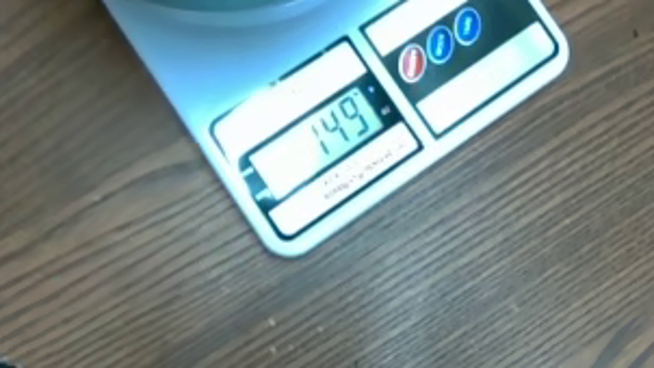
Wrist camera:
Q1. Depth estimate for the spot at pixel <154, 85>, please. No need to be exact. Reply in plain English.
A1. Close to 30 cm.

Q2. Between the spot at pixel <200, 360> and the spot at pixel <600, 211>, how far is it? No need to be exact. Reply in plain English.
A2. About 18 cm.

Q3. what is distance of the spot at pixel <200, 360> to the camera
No need to be exact. Reply in plain English.
A3. 28 cm, roughly.

Q4. For this image, determine the depth of the spot at pixel <607, 271>. No need to be exact. Reply in plain English.
A4. About 29 cm.

